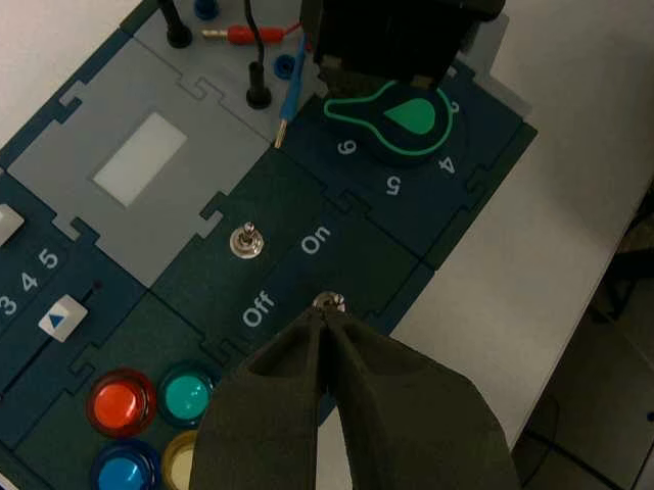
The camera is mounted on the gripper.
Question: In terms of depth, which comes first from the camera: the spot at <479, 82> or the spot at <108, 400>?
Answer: spot at <108, 400>

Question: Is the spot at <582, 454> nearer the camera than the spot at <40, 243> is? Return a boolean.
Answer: false

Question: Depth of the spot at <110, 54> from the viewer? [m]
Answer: 0.237

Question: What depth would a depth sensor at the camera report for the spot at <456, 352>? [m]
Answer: 0.311

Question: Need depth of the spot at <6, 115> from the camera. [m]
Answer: 0.315

